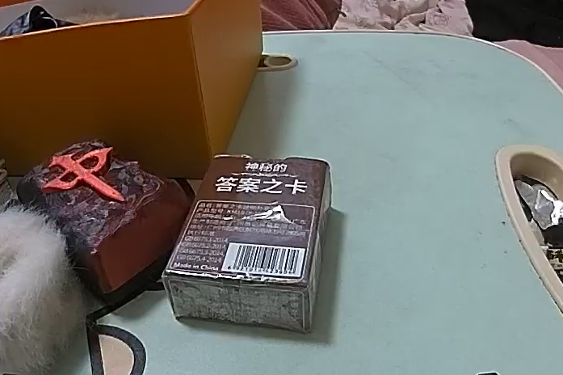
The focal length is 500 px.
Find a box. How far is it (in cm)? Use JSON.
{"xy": [246, 255], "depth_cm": 13.2}
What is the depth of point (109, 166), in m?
0.157
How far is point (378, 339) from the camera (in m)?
0.131
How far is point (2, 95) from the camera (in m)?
0.173
